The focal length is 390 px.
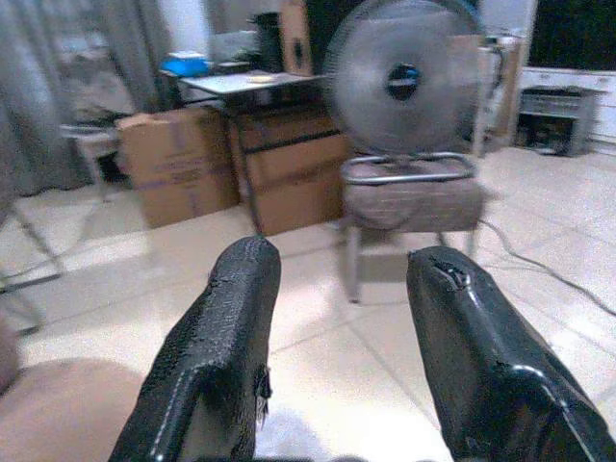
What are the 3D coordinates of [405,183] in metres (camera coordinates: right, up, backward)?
(0.269, 0.137, -1.115)

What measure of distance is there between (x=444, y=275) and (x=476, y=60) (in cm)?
116.9

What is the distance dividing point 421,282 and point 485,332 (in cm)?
2.2

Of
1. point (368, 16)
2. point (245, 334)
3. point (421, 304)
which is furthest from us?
point (368, 16)

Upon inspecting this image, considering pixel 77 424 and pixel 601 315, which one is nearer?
pixel 77 424

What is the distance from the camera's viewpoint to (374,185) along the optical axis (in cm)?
113.4

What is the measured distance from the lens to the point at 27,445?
0.59 meters

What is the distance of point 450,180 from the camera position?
110.7cm

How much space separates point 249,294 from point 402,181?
3.585 ft

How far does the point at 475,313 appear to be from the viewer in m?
0.07

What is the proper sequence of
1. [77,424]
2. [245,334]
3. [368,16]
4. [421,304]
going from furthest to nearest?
[368,16] > [77,424] > [421,304] > [245,334]

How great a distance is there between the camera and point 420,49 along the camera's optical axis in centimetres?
104.2

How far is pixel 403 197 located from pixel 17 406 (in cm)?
94.2

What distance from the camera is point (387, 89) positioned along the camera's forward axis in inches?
41.72

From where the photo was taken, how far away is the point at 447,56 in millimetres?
1052

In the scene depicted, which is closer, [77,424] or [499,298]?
[499,298]

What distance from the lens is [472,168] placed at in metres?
1.14

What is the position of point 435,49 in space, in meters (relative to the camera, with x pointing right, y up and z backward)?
(0.333, 0.487, -1.045)

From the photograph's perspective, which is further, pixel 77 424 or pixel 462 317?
pixel 77 424

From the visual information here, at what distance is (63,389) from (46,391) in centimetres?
3.0

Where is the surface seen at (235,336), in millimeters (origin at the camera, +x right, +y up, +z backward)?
(-12, -17, -63)

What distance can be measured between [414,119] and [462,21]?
272 millimetres

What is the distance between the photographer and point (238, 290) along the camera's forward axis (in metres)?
0.07
